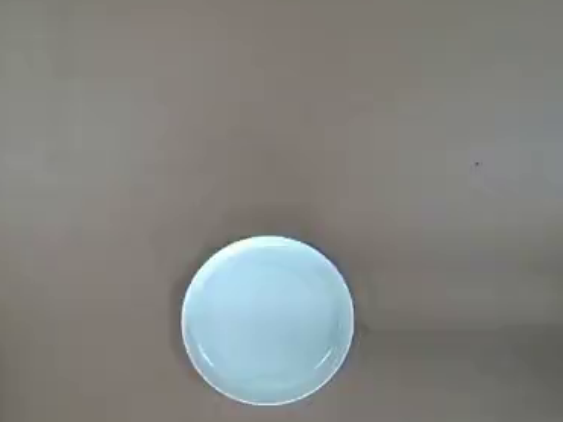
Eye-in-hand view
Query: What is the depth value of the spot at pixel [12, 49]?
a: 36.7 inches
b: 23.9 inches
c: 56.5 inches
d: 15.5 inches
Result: b
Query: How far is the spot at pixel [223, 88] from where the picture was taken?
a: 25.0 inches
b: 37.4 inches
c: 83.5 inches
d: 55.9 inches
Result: a
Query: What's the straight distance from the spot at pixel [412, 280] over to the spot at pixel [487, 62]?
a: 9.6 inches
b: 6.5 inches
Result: a
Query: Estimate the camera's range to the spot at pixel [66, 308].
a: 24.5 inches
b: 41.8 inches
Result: a
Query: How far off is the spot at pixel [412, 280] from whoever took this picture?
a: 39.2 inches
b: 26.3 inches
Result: b
